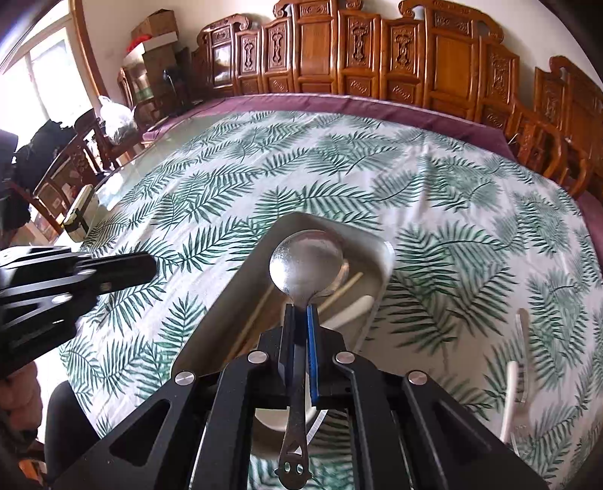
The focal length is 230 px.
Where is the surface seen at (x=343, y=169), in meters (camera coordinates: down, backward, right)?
(-0.127, -0.372, 0.071)

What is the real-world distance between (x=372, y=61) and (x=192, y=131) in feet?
2.946

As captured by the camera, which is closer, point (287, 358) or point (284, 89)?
point (287, 358)

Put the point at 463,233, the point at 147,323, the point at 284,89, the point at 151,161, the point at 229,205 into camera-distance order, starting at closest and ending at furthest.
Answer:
the point at 147,323 → the point at 463,233 → the point at 229,205 → the point at 151,161 → the point at 284,89

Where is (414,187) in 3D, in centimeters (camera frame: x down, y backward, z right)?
(-9.1, -32.6, 17.6)

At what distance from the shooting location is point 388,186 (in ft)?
1.091

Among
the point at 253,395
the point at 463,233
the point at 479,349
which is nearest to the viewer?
the point at 253,395

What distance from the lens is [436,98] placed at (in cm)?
80.1

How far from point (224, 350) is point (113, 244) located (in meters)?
0.334

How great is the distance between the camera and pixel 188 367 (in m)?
0.162

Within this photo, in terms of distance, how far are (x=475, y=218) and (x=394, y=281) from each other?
0.182 meters

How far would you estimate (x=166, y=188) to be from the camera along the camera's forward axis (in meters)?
0.420

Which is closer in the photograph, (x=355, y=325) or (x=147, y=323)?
(x=355, y=325)

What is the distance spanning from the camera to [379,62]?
2.705 feet

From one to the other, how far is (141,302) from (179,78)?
68.03 inches

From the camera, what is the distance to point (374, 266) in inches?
8.98

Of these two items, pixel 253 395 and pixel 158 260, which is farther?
pixel 158 260

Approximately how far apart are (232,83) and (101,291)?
1667mm

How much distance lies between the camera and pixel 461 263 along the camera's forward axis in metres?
0.234

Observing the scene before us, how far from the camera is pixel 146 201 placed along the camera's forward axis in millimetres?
407

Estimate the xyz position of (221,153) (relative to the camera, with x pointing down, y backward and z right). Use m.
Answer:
(-0.209, -0.477, -0.180)

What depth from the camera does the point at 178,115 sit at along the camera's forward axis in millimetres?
1249

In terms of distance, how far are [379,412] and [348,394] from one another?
0.050 ft
